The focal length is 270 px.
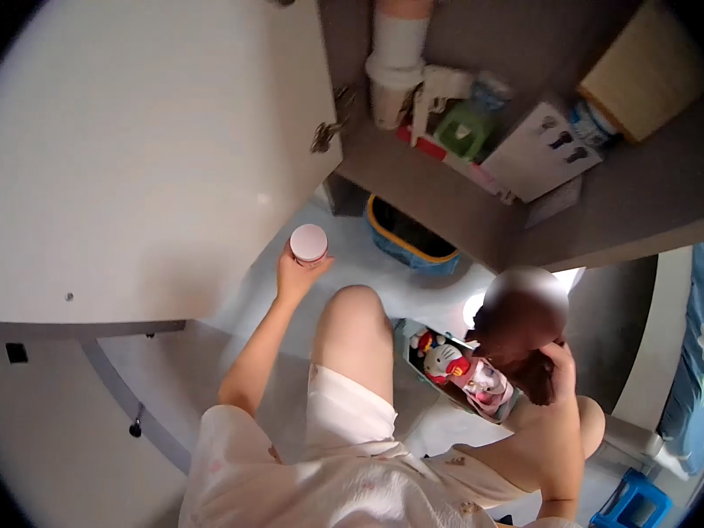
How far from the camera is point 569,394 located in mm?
215

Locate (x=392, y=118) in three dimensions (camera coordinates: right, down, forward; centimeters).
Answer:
(6.5, -23.9, 39.4)

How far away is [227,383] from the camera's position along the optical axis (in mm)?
333

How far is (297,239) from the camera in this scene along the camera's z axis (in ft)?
1.322

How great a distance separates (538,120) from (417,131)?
201 mm

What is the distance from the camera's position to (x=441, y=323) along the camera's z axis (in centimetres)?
72.5

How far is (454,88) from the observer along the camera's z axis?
0.983ft

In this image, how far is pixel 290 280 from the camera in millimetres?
433

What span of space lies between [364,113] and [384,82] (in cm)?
12.7

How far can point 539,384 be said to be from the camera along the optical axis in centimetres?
24.0

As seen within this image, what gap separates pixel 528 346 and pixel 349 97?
1.300ft

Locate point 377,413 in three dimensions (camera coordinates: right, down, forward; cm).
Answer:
(4.3, 25.9, 41.7)

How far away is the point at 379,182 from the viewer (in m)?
0.439

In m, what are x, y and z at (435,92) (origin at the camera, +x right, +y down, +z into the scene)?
(0.116, -0.245, 0.314)

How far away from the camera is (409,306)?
2.384ft
